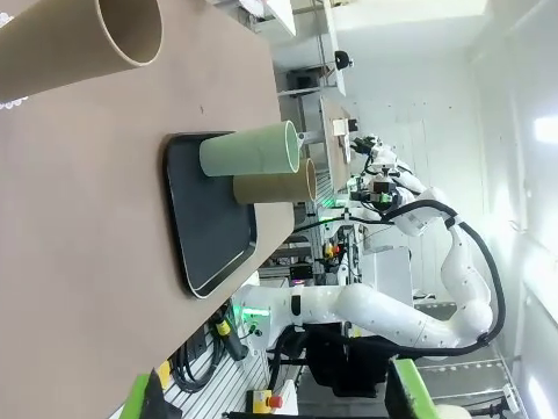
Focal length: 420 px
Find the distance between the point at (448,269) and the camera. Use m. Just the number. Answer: 1.177
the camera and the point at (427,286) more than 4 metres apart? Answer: yep
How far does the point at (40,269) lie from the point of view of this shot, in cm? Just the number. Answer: 35.2
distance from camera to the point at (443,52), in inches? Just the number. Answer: 199.8
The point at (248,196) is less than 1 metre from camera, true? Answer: yep
